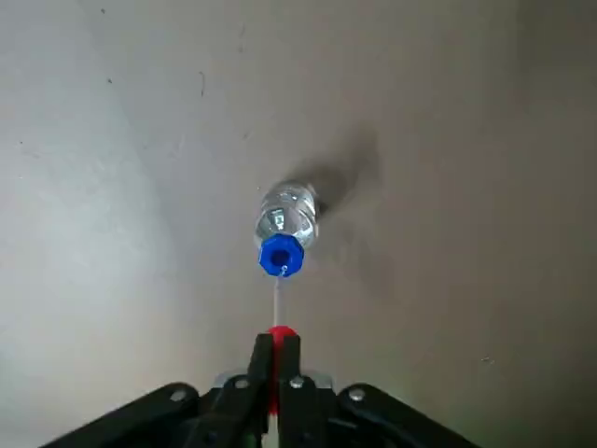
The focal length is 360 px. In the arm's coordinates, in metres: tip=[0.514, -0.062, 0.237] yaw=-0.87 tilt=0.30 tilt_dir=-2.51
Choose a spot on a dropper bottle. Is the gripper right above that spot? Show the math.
Dropper bottle: pixel (286, 218)
Spot straight below the gripper: (295, 198)
Gap right in the image ≈ -0.006 m
Gap up in the image ≈ -0.008 m
Image right, in the arm's axes = (cos(yaw), sin(yaw)) = (cos(-0.87), sin(-0.87)) = (0.645, -0.764)
Image up, in the arm's axes = (-sin(yaw), cos(yaw)) = (0.764, 0.645)
Move = gap right · image right + gap up · image up = -0.006 · (0.645, -0.764) + (-0.008) · (0.764, 0.645) = (-0.010, -0.001) m
New position = tip + move = (0.514, -0.062) + (-0.010, -0.001) = (0.504, -0.063) m
Distance to move = √((-0.010)² + (-0.001)²) = 0.010 m
Lined up (within 0.02 m)? 0.010 < 0.02, so yes
